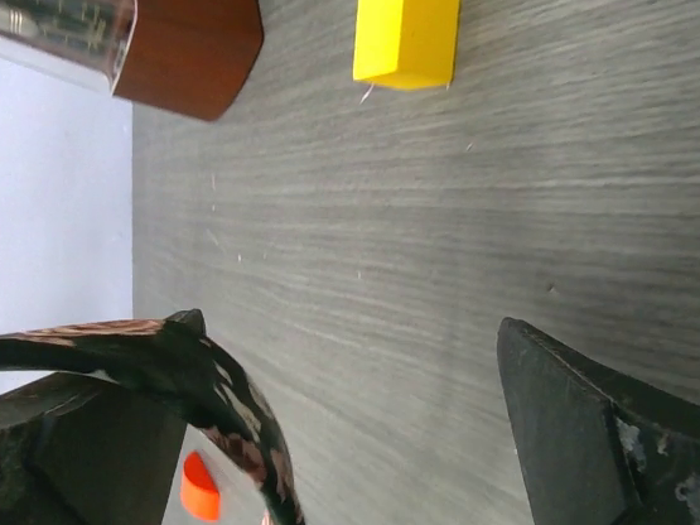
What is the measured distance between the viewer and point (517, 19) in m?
0.160

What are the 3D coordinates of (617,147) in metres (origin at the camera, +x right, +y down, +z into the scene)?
(0.067, -0.029, 0.136)

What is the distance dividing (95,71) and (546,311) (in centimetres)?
28.6

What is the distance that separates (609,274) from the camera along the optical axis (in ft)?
0.454

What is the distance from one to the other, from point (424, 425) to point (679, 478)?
5.42 inches

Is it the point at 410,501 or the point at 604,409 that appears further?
the point at 410,501

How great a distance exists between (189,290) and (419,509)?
0.897ft

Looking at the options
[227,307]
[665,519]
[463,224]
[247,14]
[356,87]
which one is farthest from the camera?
[227,307]

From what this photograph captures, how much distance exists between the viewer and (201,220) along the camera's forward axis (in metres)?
0.395

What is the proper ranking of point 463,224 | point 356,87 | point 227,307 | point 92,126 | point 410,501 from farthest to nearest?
point 92,126
point 227,307
point 356,87
point 410,501
point 463,224

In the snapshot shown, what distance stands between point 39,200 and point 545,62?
59.7 centimetres

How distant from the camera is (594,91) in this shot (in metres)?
0.141

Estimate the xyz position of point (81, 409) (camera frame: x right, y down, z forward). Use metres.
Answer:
(-0.043, 0.024, 0.088)

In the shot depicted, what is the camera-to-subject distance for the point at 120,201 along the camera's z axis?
0.645 m

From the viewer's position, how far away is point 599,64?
0.458ft

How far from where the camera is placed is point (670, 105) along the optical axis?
12.5cm

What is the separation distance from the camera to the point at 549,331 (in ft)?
0.504

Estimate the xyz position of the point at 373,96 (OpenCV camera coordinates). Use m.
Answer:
(0.010, -0.067, 0.220)

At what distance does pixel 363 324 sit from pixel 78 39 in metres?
0.218

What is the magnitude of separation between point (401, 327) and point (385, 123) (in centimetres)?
8.0

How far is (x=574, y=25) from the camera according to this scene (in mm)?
145

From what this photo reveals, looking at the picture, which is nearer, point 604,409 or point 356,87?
point 604,409

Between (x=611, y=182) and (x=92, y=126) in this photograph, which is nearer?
(x=611, y=182)
